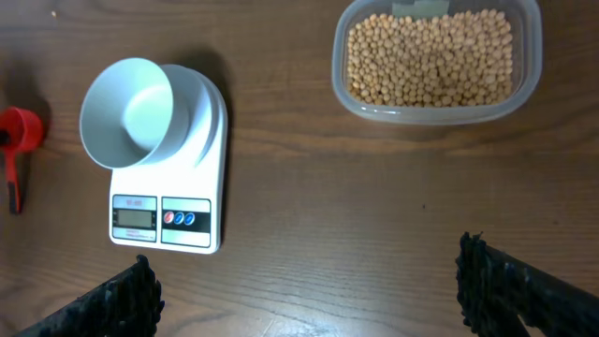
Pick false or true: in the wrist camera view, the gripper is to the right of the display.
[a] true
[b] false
a

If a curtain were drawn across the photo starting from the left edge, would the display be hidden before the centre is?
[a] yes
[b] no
a

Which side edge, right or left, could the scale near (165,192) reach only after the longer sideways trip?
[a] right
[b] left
a

